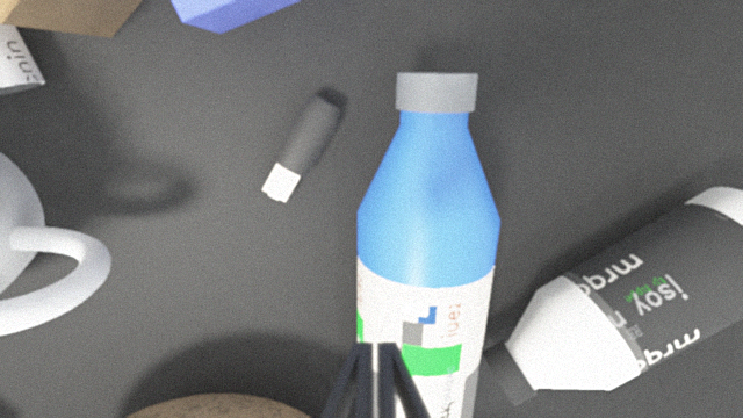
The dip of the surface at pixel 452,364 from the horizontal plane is 14 deg.
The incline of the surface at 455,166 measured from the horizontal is 28 deg.
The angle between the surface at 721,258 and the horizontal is 46 deg.
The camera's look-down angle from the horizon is 68 deg.
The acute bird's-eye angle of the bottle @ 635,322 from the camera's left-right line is 33 deg.
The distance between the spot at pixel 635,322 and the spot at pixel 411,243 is 12 cm.
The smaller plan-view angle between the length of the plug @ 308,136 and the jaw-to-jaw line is 57 deg.
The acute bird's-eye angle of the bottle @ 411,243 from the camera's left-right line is 89 deg.
